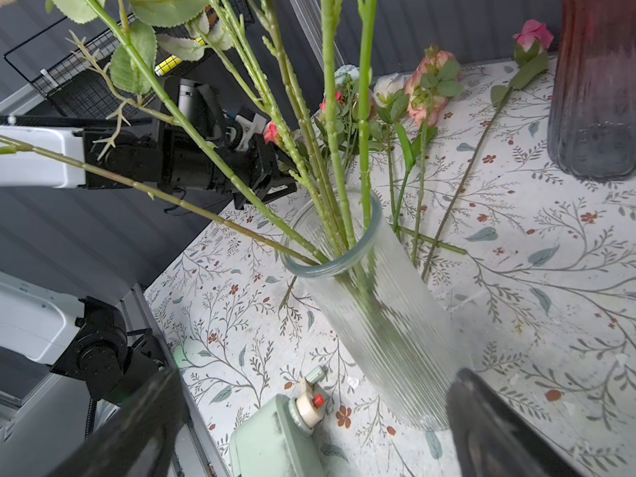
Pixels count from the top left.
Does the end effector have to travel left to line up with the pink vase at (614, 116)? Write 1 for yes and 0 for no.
0
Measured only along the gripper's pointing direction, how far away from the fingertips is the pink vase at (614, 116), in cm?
22.8 centimeters
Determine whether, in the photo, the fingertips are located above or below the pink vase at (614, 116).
below
